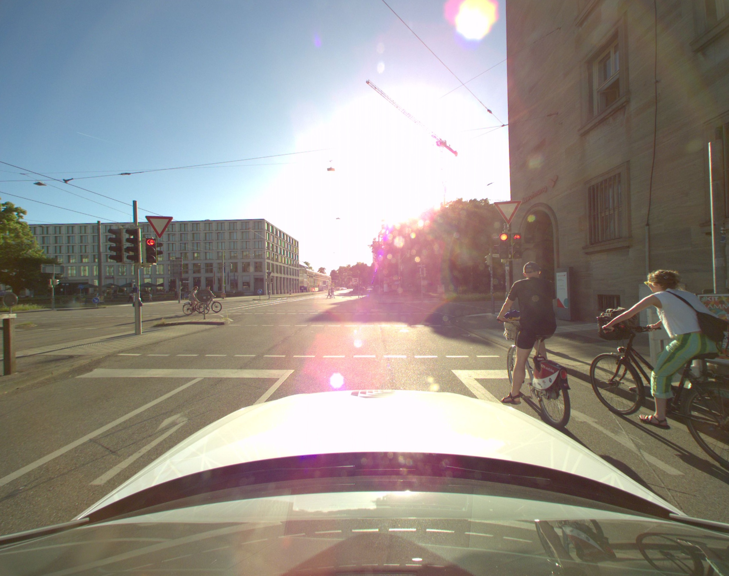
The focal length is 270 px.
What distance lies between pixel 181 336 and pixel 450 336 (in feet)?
28.6

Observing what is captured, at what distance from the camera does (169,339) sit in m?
8.38

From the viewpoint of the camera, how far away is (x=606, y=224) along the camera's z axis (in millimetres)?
8750

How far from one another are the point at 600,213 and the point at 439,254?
3300 cm

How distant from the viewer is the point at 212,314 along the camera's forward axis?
1770cm

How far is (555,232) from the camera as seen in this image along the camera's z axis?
1094 centimetres

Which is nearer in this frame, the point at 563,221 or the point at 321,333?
the point at 321,333

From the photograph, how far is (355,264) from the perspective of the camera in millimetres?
79671

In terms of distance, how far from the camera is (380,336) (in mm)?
8917

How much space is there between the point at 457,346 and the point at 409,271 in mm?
38205

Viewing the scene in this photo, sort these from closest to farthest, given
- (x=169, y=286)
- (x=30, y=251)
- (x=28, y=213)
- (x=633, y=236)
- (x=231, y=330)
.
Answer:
(x=633, y=236)
(x=231, y=330)
(x=30, y=251)
(x=28, y=213)
(x=169, y=286)

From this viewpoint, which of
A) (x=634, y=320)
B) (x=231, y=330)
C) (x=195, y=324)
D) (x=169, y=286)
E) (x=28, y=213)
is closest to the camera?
(x=634, y=320)

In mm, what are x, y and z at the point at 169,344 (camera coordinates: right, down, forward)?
(-5585, 1611, 7602)

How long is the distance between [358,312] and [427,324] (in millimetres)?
6141

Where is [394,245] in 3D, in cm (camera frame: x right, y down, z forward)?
(508, -840, 5641)

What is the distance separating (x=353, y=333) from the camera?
369 inches

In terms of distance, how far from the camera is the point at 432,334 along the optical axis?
9209mm

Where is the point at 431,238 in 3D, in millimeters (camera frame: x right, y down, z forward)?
(9731, -7372, 42790)

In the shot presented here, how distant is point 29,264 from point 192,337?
164ft

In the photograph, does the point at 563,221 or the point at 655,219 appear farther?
the point at 563,221

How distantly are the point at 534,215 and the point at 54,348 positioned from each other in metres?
17.9

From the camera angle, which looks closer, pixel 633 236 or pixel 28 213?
pixel 633 236

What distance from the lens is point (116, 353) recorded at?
6.62m
